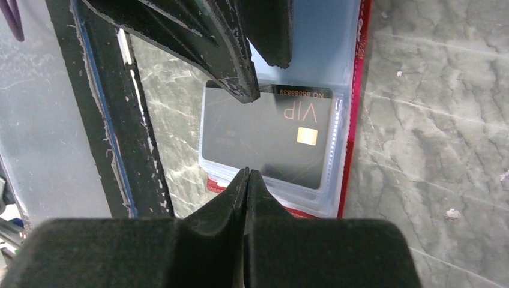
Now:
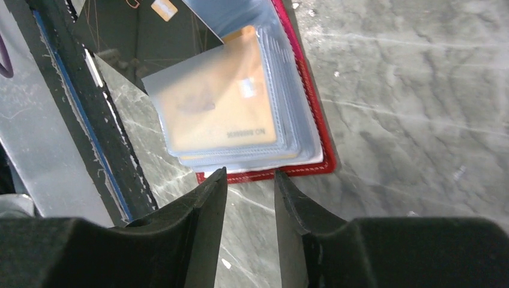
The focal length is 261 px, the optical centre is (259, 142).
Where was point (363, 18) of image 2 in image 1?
[435, 25]
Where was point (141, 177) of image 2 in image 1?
[155, 161]
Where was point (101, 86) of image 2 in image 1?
[129, 63]
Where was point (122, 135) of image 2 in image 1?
[143, 115]
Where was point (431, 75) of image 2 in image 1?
[493, 82]
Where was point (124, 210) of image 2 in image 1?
[127, 194]
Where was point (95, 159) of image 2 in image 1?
[105, 138]
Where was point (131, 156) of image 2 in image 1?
[149, 138]
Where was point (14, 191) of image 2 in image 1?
out of view
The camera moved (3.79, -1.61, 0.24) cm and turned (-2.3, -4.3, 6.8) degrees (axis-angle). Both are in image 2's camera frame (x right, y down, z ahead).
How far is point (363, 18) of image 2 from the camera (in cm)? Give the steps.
Same point in image 1: (435, 25)
Lens distortion: small
Corrected for the turn = (435, 25) rotated by (2.3, 4.3, -6.8) degrees = (452, -18)
Parallax in x = 452 - 363 = 89 px
Pixels from centre = 452 - 259 = 193 px
Depth = (focal length × move right - pixels from centre × move ahead) / parallax = (261 × 3.79 - 193 × 0.24) / 89 = (989.19 - 46.32) / 89 = 942.87 / 89 = 10.6 cm
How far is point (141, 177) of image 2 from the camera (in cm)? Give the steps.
Same point in image 1: (155, 161)
Lens distortion: small
Corrected for the turn = (155, 161) rotated by (2.3, 4.3, -6.8) degrees = (180, 161)
Parallax in x = 180 - 141 = 39 px
Pixels from centre = 180 - 259 = -79 px
Depth = (focal length × move right - pixels from centre × move ahead) / parallax = (261 × 3.79 - (-79) × 0.24) / 39 = (989.19 - (-18.96)) / 39 = 1008.15 / 39 = 25.8 cm
